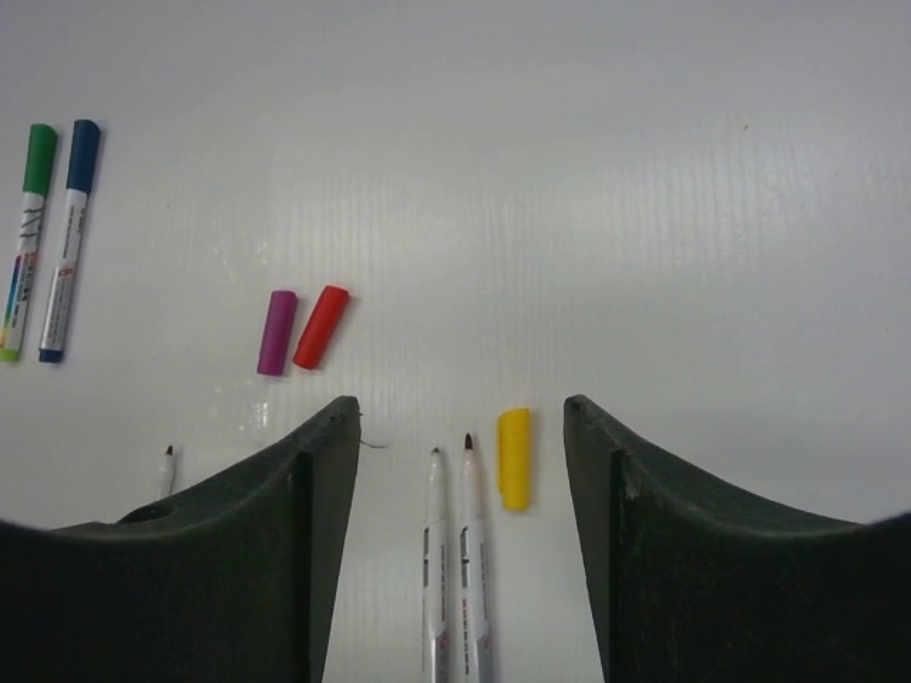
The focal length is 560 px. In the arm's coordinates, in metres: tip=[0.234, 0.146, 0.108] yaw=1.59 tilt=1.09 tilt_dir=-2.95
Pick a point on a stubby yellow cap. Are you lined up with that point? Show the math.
Stubby yellow cap: at (513, 458)
Going straight down, the gripper lands at: (526, 421)
Offset right in the picture ≈ -0.005 m
Offset up in the picture ≈ -0.016 m
Picture right, in the arm's axes = (cos(yaw), sin(yaw)) = (cos(1.59), sin(1.59)) = (-0.019, 1.000)
Picture up, in the arm's axes = (-sin(yaw), cos(yaw)) = (-1.000, -0.019)
Move = offset right × picture right + offset up × picture up = -0.005 × (-0.019, 1.000) + (-0.016) × (-1.000, -0.019) = (0.016, -0.005) m
New position = tip + move = (0.234, 0.146) + (0.016, -0.005) = (0.250, 0.141) m
Length of the move = √(0.016² + (-0.005)²) = 0.017 m
Lined up (within 0.02 m)? 0.017 < 0.02, so yes
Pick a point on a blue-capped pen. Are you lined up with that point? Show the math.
Blue-capped pen: at (66, 235)
Going straight down, the gripper lands at: (526, 421)
Offset right in the picture ≈ -0.259 m
Offset up in the picture ≈ 0.106 m
Picture right, in the arm's axes = (cos(yaw), sin(yaw)) = (cos(1.59), sin(1.59)) = (-0.019, 1.000)
Picture up, in the arm's axes = (-sin(yaw), cos(yaw)) = (-1.000, -0.019)
Move = offset right × picture right + offset up × picture up = -0.259 × (-0.019, 1.000) + 0.106 × (-1.000, -0.019) = (-0.101, -0.261) m
New position = tip + move = (0.234, 0.146) + (-0.101, -0.261) = (0.133, -0.115) m
Length of the move = √((-0.101)² + (-0.261)²) = 0.280 m
Lined up (within 0.02 m)? 0.280 ≥ 0.02, so no
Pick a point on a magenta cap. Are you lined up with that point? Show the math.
Magenta cap: at (278, 332)
Going straight down, the gripper lands at: (526, 421)
Offset right in the picture ≈ -0.118 m
Offset up in the picture ≈ 0.043 m
Picture right, in the arm's axes = (cos(yaw), sin(yaw)) = (cos(1.59), sin(1.59)) = (-0.019, 1.000)
Picture up, in the arm's axes = (-sin(yaw), cos(yaw)) = (-1.000, -0.019)
Move = offset right × picture right + offset up × picture up = -0.118 × (-0.019, 1.000) + 0.043 × (-1.000, -0.019) = (-0.041, -0.119) m
New position = tip + move = (0.234, 0.146) + (-0.041, -0.119) = (0.193, 0.027) m
Length of the move = √((-0.041)² + (-0.119)²) = 0.126 m
Lined up (within 0.02 m)? 0.126 ≥ 0.02, so no
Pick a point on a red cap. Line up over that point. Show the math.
Red cap: at (320, 325)
Going straight down, the gripper lands at: (526, 421)
Offset right in the picture ≈ -0.095 m
Offset up in the picture ≈ 0.046 m
Picture right, in the arm's axes = (cos(yaw), sin(yaw)) = (cos(1.59), sin(1.59)) = (-0.019, 1.000)
Picture up, in the arm's axes = (-sin(yaw), cos(yaw)) = (-1.000, -0.019)
Move = offset right × picture right + offset up × picture up = -0.095 × (-0.019, 1.000) + 0.046 × (-1.000, -0.019) = (-0.044, -0.096) m
New position = tip + move = (0.234, 0.146) + (-0.044, -0.096) = (0.190, 0.050) m
Length of the move = √((-0.044)² + (-0.096)²) = 0.106 m
Lined up before moving (within 0.02 m)? 0.106 ≥ 0.02, so no
